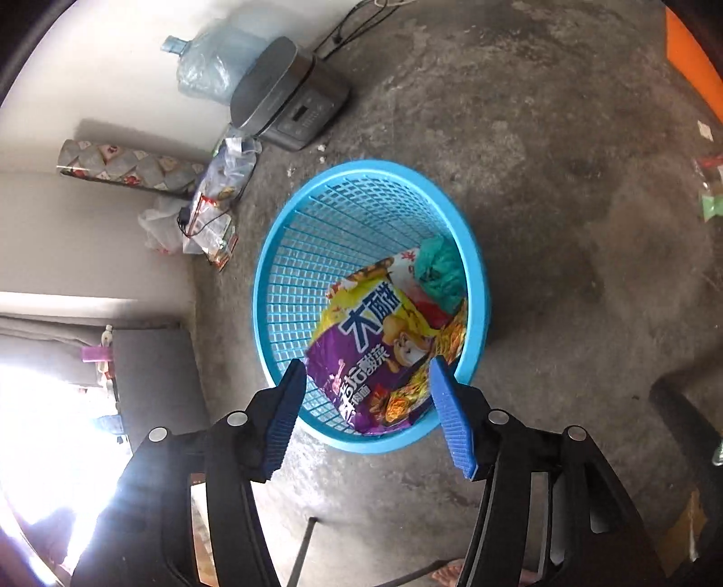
**What is the depth value of the surface at (465, 75)? Tell me briefly.**
Estimated at 14.3 inches.

**the depth at the surface at (418, 203)? Tell me briefly.**
9.2 inches.

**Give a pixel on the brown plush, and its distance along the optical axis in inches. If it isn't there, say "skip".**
skip

**Give the pixel coordinates of the teal crumpled wad. If it isn't there, say "skip".**
(441, 267)

